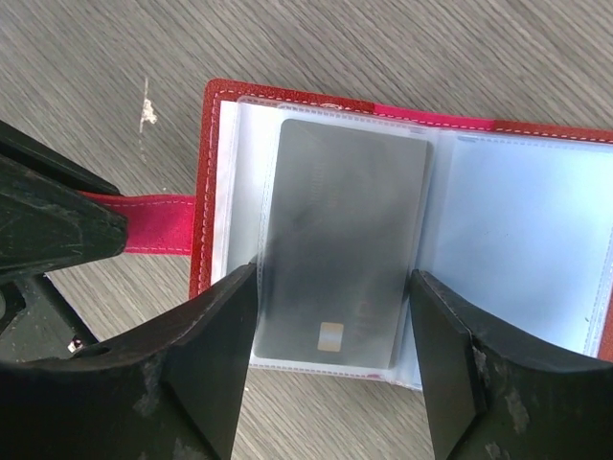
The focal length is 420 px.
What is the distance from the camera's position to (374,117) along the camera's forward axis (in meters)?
0.141

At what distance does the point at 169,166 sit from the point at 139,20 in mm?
64

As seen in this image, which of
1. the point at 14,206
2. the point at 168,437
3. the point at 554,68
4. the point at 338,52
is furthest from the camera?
the point at 338,52

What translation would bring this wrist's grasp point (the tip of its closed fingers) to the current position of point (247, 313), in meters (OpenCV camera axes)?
(-0.027, 0.009, -0.016)

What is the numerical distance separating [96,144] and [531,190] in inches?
7.32

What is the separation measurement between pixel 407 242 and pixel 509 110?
59 mm

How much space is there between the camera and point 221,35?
17.3 centimetres

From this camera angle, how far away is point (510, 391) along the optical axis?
0.193ft

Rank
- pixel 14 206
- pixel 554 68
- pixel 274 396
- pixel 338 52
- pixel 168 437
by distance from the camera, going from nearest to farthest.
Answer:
pixel 168 437 → pixel 14 206 → pixel 554 68 → pixel 338 52 → pixel 274 396

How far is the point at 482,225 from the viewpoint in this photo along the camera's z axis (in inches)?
5.43

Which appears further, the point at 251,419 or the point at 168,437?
the point at 251,419

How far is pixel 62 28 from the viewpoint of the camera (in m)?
0.198

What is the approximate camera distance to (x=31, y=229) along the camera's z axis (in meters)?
0.109

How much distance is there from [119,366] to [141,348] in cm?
1.8

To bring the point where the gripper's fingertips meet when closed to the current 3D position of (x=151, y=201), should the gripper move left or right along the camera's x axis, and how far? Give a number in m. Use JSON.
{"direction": "left", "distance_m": 0.058}

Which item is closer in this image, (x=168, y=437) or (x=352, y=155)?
(x=168, y=437)

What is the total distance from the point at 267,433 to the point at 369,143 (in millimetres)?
134

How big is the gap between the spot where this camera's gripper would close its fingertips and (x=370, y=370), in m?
0.038

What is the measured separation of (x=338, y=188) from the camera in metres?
0.140

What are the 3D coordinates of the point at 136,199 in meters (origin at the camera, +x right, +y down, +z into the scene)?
(-0.053, -0.009, 0.134)

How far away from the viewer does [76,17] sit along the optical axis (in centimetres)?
19.5

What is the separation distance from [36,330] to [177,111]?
0.445ft

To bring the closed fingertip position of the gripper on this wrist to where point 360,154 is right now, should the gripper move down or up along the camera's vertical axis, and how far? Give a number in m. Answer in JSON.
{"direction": "up", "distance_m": 0.043}

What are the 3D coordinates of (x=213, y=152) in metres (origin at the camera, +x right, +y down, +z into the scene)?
(-0.031, -0.026, 0.144)

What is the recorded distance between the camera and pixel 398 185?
0.139 m

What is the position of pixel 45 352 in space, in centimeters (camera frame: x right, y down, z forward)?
(-13.2, 6.2, 22.0)

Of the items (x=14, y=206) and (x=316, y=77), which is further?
(x=316, y=77)
